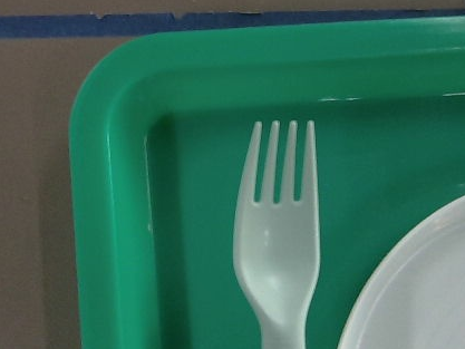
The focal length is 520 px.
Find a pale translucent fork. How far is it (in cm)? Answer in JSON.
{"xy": [277, 244], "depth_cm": 19.4}
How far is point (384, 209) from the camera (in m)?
0.221
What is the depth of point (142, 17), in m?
0.220
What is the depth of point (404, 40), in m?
0.194
